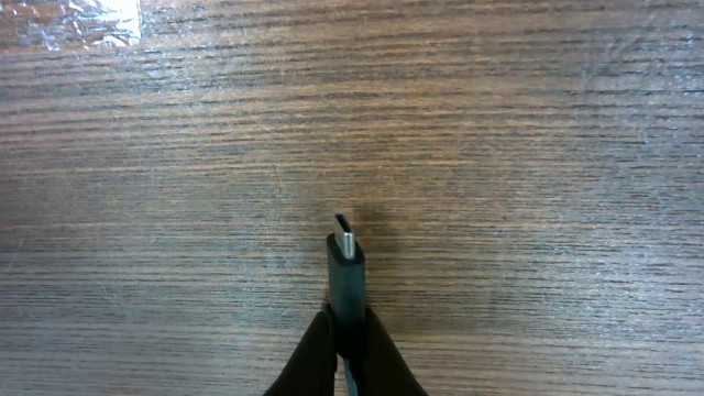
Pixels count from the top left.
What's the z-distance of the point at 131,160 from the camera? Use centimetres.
8.3 cm
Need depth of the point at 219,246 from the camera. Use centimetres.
8.9 cm
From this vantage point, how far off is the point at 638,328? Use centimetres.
8.6 cm
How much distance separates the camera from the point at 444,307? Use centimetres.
8.9 cm
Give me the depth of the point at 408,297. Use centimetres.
8.9 cm
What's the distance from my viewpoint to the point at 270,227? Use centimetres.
8.6 cm
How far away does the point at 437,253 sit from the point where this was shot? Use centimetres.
8.4 cm
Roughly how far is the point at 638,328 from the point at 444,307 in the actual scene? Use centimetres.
4.7 cm
